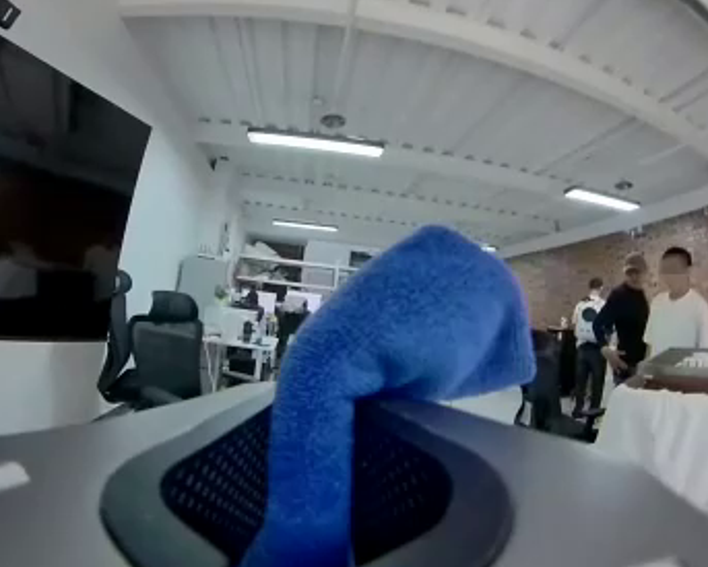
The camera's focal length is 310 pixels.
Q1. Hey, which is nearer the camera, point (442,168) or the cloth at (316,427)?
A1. cloth at (316,427)

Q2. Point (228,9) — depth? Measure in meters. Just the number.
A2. 1.223

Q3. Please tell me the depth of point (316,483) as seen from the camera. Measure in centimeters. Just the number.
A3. 8.8

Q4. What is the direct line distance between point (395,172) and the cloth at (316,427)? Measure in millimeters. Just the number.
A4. 3780

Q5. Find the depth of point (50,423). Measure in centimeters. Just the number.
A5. 126.4

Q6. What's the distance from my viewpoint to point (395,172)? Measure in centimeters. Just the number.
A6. 357.4

